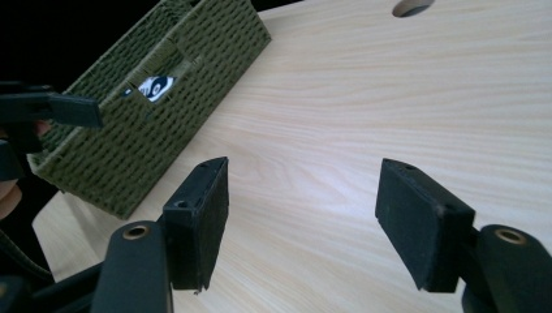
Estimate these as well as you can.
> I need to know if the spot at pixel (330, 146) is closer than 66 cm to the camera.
yes
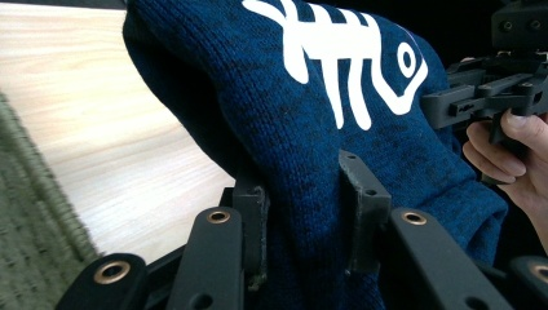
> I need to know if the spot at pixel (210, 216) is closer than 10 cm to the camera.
yes
